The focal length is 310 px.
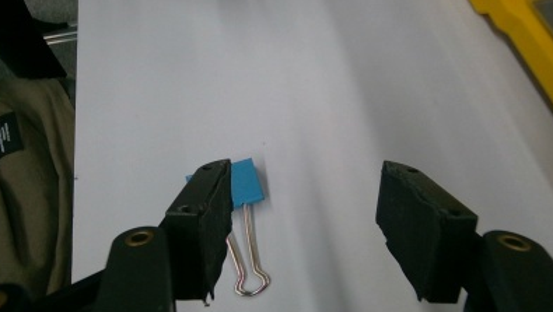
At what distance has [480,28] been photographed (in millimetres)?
242

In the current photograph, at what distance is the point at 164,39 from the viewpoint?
0.248m

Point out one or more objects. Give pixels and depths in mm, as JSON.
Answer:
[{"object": "clip", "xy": [245, 182], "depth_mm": 179}, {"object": "label", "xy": [4, 136], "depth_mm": 267}]

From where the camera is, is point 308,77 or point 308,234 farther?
point 308,77

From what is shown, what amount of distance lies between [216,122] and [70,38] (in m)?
1.145

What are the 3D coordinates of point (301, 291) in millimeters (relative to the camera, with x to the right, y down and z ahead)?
(14, 77, 171)

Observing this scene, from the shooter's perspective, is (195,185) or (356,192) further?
(356,192)

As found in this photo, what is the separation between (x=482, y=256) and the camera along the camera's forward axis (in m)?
0.064

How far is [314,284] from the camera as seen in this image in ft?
0.565

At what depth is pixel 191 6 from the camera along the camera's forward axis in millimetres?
263

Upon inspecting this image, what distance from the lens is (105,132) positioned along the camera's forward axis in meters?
0.215

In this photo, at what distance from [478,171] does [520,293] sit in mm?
169

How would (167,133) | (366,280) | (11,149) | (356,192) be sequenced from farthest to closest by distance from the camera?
1. (11,149)
2. (167,133)
3. (356,192)
4. (366,280)

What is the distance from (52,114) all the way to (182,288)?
319 millimetres

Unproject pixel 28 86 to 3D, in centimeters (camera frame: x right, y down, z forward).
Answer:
(-27.1, -7.7, 33.1)

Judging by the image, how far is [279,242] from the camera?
18.2cm

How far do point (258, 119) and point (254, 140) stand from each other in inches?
0.66

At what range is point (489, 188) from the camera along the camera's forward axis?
190 millimetres
